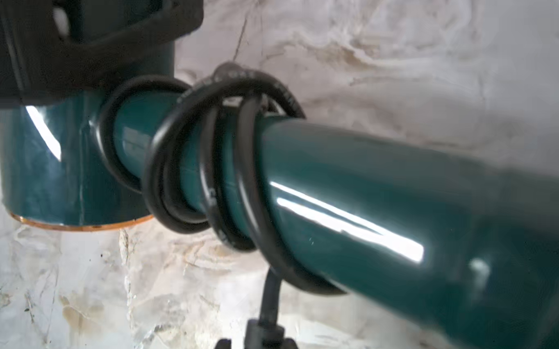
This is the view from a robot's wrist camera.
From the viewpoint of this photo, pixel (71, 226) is 10.0 centimetres away.
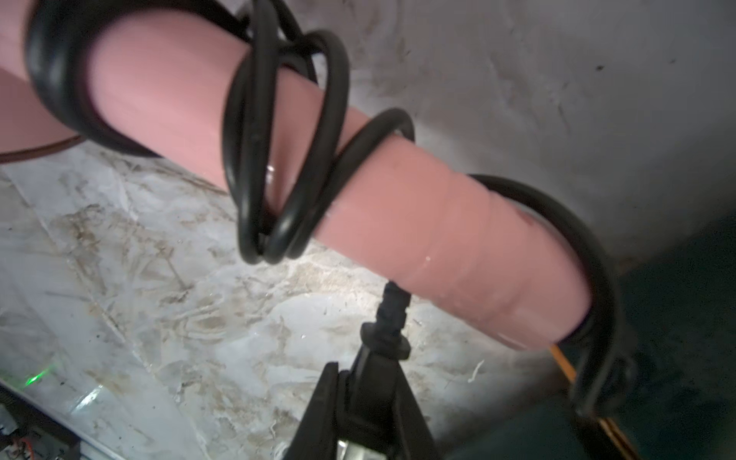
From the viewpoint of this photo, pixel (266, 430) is 21.4 centimetres away.
